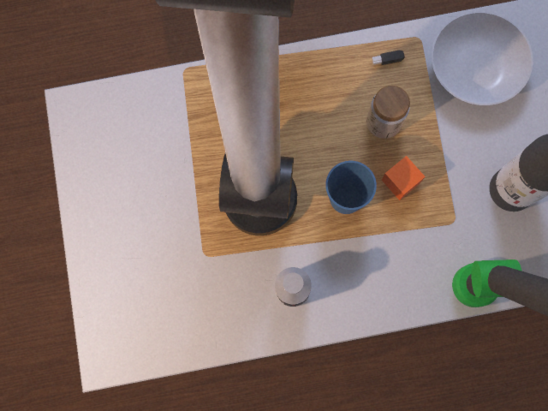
Does point (x=169, y=9) or the jar near (x=388, y=111) sit farther from the camera? Answer in a sentence. Point (x=169, y=9) is farther.
Does point (x=272, y=29) or the cube near (x=402, y=177) sit farther from the camera? Answer in a sentence. The cube near (x=402, y=177) is farther.
Checking: how far is the bowl near (x=482, y=58) from the cube near (x=402, y=177)? Tell me briefly. Around 274 mm.
